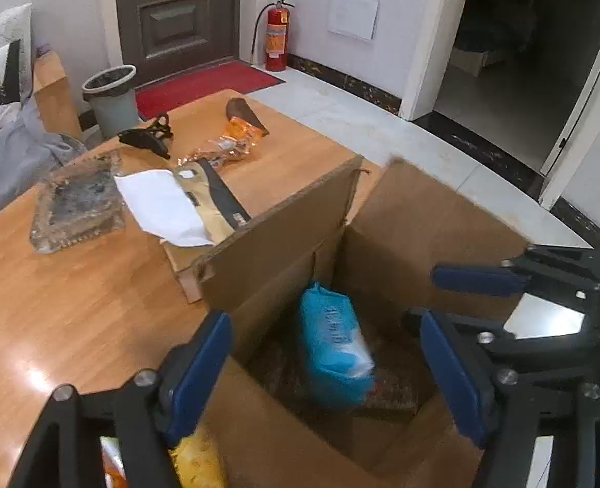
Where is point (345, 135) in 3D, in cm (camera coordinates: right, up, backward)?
(21.5, 52.5, -145.9)

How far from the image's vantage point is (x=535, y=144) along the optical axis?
5.280 ft

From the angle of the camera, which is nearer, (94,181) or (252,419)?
(252,419)

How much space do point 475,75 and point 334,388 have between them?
3.27 metres

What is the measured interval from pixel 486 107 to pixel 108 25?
2.53 m

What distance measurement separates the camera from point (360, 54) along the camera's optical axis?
1571 mm

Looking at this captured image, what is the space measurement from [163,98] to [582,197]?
232.9cm

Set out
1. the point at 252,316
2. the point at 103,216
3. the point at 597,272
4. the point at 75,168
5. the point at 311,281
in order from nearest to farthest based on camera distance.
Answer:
1. the point at 597,272
2. the point at 252,316
3. the point at 311,281
4. the point at 103,216
5. the point at 75,168

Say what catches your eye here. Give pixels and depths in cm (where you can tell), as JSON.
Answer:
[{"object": "black clip", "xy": [148, 136], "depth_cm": 47.6}, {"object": "open cardboard box", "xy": [287, 443], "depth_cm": 13.9}, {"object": "glass ashtray", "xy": [76, 206]}, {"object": "wooden table", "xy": [45, 319]}, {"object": "blue snack bag", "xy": [334, 345], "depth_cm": 21.7}, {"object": "orange snack bag", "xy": [236, 139], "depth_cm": 50.2}]

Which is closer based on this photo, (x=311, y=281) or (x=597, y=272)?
(x=597, y=272)

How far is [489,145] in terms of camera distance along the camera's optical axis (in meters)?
1.53

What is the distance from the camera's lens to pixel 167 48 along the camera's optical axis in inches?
65.35

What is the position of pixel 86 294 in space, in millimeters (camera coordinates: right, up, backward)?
(-269, -65, -327)

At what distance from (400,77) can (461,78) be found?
1.33 meters

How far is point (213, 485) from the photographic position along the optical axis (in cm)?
20.3

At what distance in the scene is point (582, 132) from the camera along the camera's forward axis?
34.24 inches

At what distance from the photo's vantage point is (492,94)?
83.53 inches

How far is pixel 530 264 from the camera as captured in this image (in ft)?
0.52
